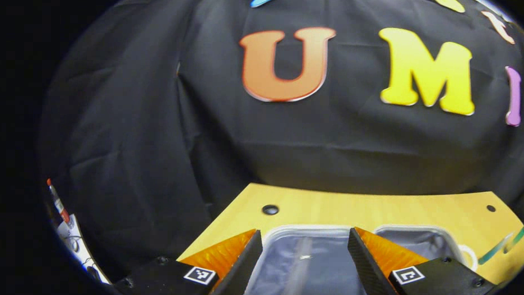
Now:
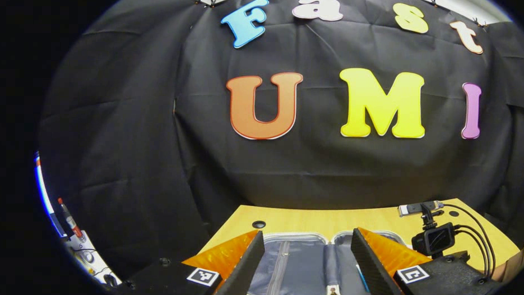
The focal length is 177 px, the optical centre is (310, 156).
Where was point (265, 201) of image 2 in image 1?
[280, 179]
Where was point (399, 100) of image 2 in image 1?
[448, 69]
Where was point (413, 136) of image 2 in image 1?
[463, 111]
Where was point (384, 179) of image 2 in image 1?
[427, 161]
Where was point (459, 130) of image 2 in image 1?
[504, 114]
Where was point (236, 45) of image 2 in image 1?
[254, 4]
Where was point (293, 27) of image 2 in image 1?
out of view
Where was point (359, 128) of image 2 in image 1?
[404, 94]
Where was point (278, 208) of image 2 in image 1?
[296, 189]
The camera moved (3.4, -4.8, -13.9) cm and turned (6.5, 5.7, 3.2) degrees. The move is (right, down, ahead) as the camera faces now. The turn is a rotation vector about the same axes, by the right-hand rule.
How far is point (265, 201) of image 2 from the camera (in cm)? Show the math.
Same point in image 1: (280, 179)
Lens distortion: too large to triangulate
Depth by eye ≈ 69.5 cm
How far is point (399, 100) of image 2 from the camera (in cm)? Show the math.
Same point in image 1: (448, 69)
Lens distortion: too large to triangulate
Depth by eye ≈ 58.5 cm
